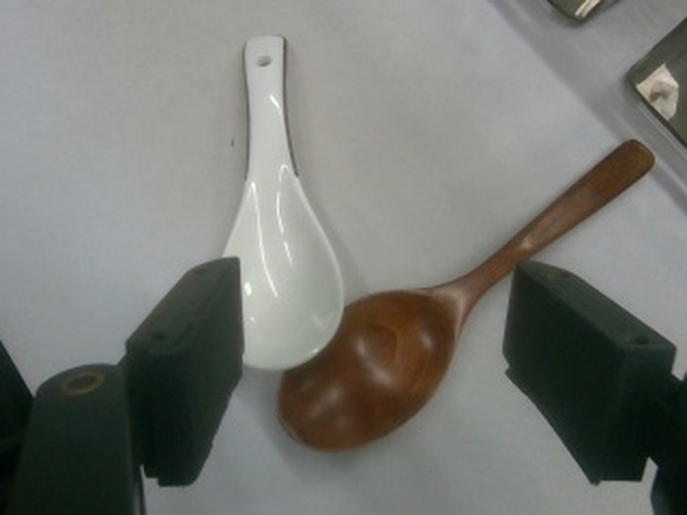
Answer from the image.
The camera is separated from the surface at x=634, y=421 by 2.8 inches.
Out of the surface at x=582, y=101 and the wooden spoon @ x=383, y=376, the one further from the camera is the surface at x=582, y=101.
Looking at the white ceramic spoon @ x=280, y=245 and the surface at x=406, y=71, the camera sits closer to the white ceramic spoon @ x=280, y=245.
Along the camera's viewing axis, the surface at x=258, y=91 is 6.8 inches out.
